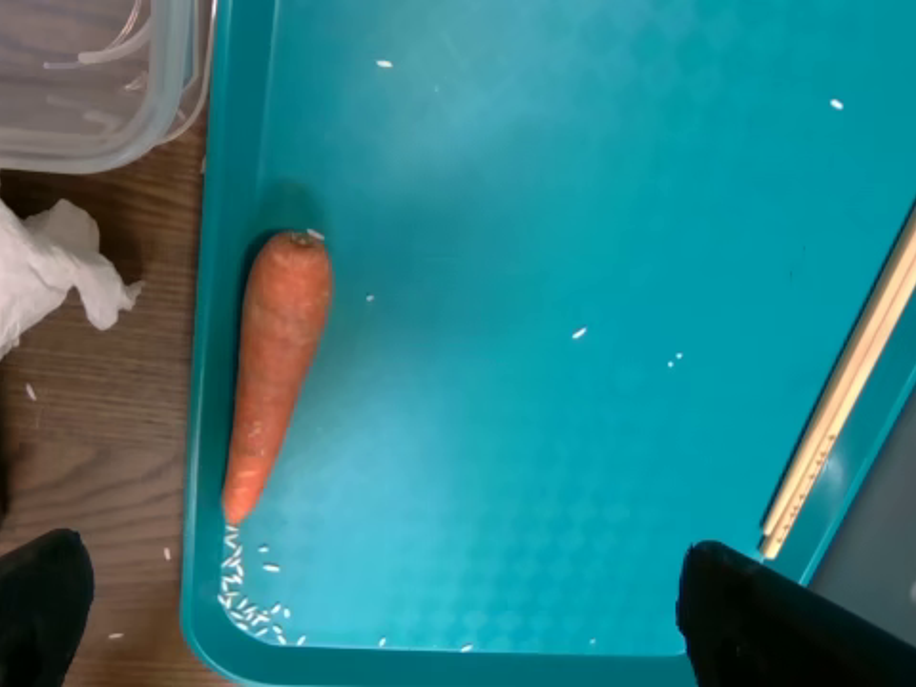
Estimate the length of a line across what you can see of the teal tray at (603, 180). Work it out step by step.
Actual size ~ 27.4 cm
Opposite edges: (195, 342), (844, 342)
Size in pixels = 844 - 195 = 649 px
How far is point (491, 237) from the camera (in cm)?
23.5
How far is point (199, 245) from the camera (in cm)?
22.9
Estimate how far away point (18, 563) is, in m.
0.079
